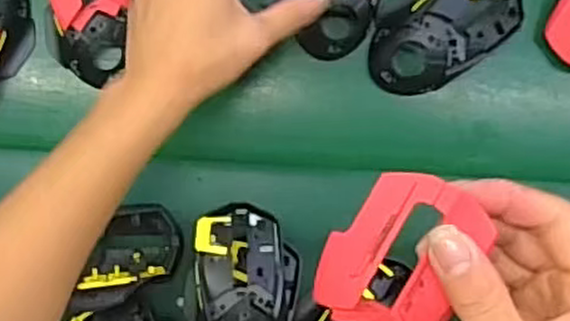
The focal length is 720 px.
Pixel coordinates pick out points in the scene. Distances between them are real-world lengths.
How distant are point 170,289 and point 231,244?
6.7 cm

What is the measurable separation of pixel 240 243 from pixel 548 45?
269mm

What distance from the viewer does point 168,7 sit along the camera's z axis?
42.0cm

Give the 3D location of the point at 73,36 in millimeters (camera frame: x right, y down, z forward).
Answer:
(-158, -93, 524)

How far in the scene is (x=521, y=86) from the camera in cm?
58.8

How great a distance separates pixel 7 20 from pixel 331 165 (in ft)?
0.931

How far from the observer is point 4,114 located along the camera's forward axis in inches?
21.53

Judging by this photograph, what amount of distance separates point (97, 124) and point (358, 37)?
0.244 m

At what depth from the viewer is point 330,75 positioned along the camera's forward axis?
57.7cm

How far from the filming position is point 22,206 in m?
0.358

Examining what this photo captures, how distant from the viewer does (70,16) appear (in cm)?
52.0

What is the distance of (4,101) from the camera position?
1.795ft

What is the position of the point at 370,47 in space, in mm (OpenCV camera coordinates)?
(61, -85, 577)

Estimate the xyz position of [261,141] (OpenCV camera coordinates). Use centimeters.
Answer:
(-2.1, -1.5, 59.1)

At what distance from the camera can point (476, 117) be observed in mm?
587

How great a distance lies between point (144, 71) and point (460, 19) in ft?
0.841

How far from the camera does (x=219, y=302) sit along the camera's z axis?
1.681 ft
